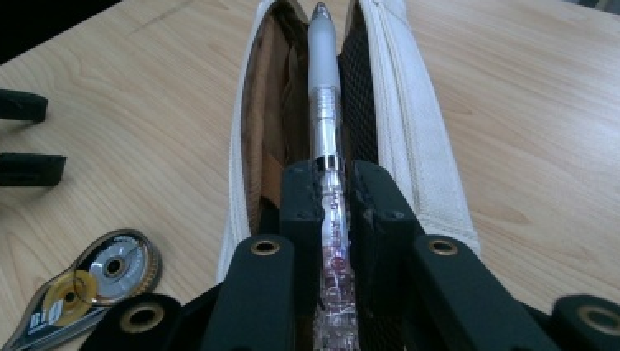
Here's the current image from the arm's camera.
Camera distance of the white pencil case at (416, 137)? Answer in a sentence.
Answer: I'd estimate 127 millimeters.
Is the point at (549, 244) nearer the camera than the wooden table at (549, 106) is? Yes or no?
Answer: yes
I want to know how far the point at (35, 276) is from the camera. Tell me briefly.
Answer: Somewhere near 222 millimeters.
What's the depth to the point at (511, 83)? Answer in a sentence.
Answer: Its depth is about 284 millimeters.
